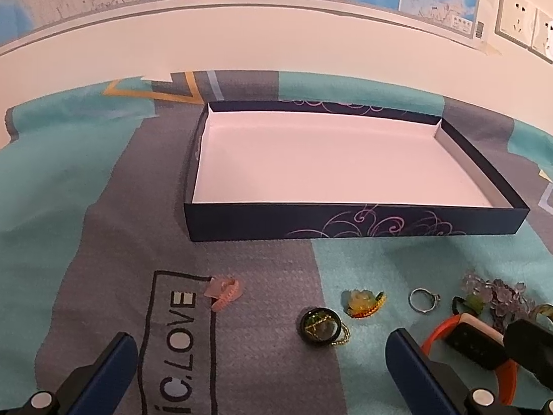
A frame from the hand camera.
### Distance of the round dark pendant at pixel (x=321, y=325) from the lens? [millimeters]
160

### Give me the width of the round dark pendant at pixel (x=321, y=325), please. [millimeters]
23

